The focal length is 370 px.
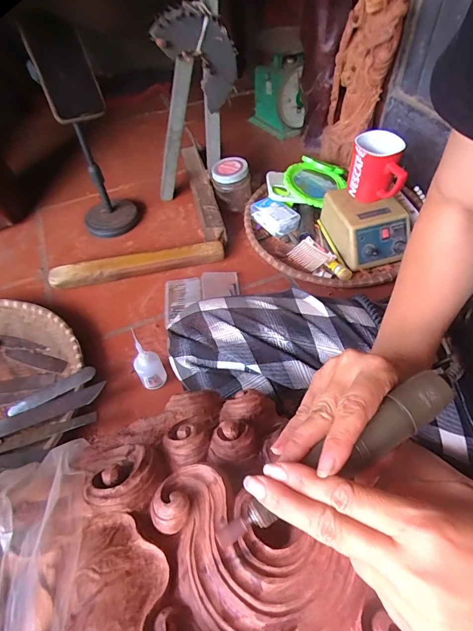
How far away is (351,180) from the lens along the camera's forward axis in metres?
0.643

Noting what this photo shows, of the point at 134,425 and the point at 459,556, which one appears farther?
the point at 134,425

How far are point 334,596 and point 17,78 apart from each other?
1037mm

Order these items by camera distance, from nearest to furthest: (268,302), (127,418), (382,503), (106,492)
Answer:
(382,503) < (106,492) < (268,302) < (127,418)

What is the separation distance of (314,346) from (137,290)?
1.208 ft

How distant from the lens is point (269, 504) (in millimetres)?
211

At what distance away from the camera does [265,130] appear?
981 millimetres

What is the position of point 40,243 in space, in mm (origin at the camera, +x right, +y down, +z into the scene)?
(-380, -141, 728)

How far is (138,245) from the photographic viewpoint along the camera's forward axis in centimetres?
71.7

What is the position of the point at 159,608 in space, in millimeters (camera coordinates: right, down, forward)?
(-42, 161, 206)

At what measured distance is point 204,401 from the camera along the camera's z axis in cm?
33.6

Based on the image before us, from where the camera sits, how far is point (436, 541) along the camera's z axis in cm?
16.7

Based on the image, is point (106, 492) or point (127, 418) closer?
point (106, 492)

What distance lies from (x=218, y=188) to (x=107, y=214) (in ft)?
0.733

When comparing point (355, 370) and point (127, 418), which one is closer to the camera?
point (355, 370)

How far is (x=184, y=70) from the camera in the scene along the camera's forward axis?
0.592 metres

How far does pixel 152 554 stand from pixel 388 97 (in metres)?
0.842

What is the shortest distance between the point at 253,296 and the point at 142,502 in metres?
0.268

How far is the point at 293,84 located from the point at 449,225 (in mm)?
693

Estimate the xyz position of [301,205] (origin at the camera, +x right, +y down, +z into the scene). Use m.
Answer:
(0.128, -0.215, 0.730)

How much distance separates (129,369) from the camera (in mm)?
556

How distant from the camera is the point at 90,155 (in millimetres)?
644

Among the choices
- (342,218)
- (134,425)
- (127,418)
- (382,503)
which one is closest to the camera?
(382,503)
